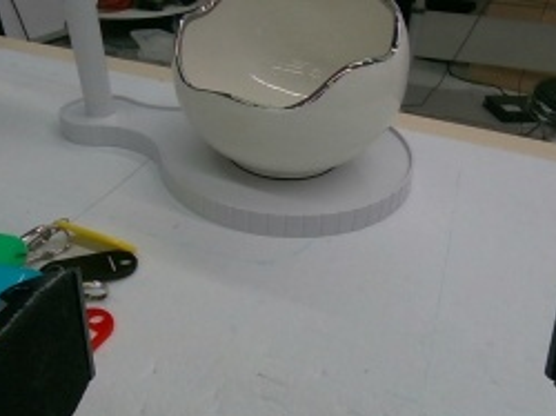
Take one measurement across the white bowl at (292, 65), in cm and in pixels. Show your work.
Physical size ~ 12.1 cm
Edge pixels: (176, 88), (403, 88)
Apparent size = 403 - 176 = 227 px
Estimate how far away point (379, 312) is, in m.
0.229
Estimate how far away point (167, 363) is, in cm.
20.2
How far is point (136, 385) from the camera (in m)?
0.193
